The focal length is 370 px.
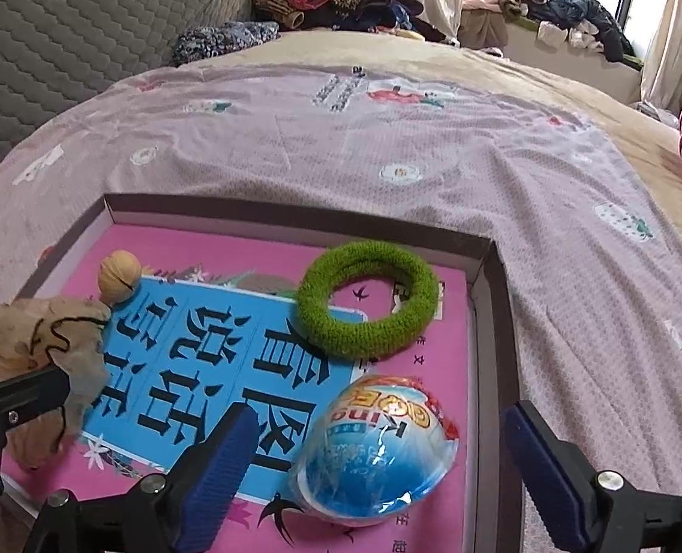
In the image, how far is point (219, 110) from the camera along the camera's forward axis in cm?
43.6

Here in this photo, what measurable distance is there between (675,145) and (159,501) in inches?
47.65

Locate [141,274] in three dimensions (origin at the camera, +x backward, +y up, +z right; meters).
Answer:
(-0.232, 0.004, -0.140)

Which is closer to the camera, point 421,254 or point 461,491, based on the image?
point 461,491

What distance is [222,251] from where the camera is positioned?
0.246 metres

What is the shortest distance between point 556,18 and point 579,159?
234.9cm

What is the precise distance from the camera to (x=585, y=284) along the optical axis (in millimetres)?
229

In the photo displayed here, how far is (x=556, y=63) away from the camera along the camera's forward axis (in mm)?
1893

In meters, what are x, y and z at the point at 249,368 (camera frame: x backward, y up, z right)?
(-0.185, -0.047, -0.049)

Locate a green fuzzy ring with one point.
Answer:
[368,296]

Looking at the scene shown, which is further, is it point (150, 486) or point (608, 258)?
point (608, 258)

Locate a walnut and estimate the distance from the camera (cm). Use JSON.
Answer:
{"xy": [119, 275], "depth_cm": 20.1}

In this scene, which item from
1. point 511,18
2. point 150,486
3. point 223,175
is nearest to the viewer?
point 150,486

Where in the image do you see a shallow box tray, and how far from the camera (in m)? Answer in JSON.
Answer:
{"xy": [493, 320], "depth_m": 0.193}

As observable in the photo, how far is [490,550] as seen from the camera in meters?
0.109

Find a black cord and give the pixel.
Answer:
(49, 362)

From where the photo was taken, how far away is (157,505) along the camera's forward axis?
0.062 meters

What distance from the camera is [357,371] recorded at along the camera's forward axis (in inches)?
7.25

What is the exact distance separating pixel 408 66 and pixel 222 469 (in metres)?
0.896

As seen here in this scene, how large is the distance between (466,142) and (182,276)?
31.4 cm

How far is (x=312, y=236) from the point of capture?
0.245m
